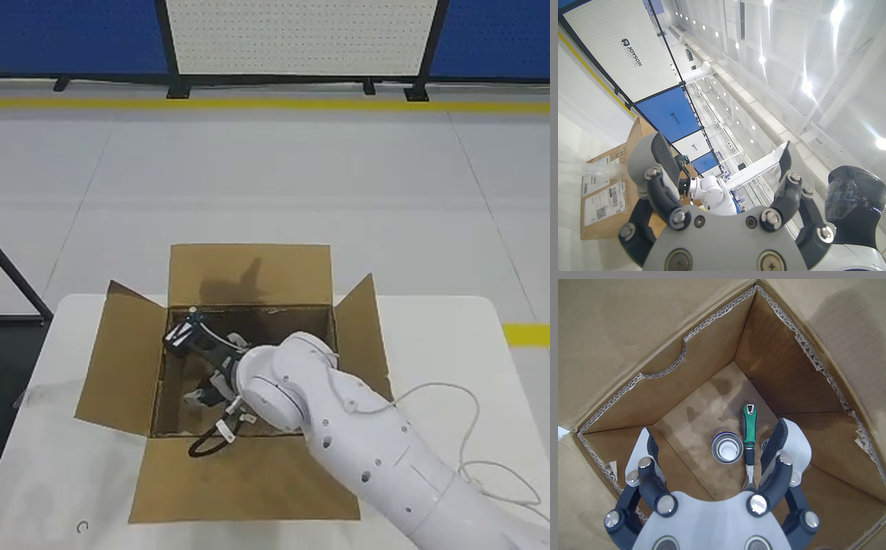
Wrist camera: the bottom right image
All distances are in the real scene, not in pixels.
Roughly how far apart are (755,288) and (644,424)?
24.9cm

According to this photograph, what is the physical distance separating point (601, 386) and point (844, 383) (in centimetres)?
21.5

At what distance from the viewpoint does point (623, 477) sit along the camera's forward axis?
138 millimetres

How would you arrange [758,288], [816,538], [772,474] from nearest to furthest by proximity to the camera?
[772,474] < [758,288] < [816,538]

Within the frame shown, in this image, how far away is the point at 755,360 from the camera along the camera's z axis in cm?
18.9

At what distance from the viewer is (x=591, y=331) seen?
0.254 ft

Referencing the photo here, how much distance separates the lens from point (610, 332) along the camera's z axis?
0.083 m

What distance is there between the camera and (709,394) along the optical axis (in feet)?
0.856

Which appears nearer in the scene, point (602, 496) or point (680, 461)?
point (602, 496)

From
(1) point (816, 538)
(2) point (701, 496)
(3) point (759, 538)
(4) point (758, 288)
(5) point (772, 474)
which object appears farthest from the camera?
(2) point (701, 496)

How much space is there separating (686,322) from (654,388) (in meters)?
0.080

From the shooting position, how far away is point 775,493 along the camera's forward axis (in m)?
0.062

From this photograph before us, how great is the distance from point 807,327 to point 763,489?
0.132m

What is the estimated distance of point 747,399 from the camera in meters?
0.261

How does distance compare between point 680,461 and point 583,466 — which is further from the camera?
point 680,461

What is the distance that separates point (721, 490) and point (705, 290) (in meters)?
0.314

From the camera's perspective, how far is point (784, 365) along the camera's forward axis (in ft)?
0.473

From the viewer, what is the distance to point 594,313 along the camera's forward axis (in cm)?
7.2

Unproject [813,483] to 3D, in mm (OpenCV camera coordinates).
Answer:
(191, 136, 236)

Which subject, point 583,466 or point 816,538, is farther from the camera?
point 816,538

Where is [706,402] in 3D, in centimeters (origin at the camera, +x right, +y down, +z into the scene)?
(-2.5, -2.7, 26.1)

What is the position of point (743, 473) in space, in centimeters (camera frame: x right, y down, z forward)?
(5.5, 12.5, 26.5)
